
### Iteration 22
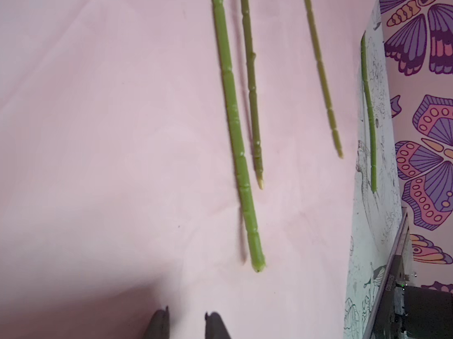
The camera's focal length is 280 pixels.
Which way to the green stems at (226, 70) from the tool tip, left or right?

right


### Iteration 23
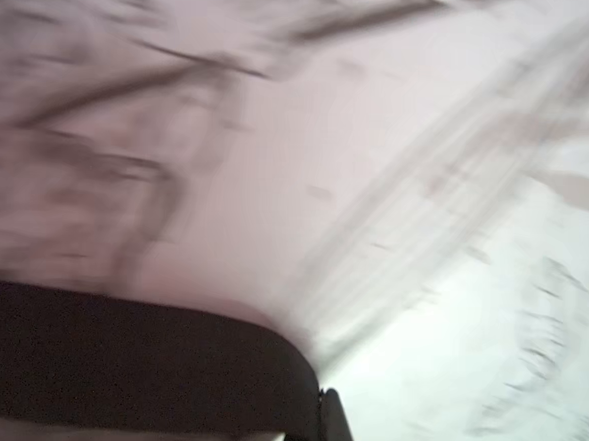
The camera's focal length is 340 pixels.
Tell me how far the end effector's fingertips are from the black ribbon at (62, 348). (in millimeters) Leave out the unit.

64

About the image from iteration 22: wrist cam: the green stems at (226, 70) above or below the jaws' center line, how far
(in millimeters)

69 up

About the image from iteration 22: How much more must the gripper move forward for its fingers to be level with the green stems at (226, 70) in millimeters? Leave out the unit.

72

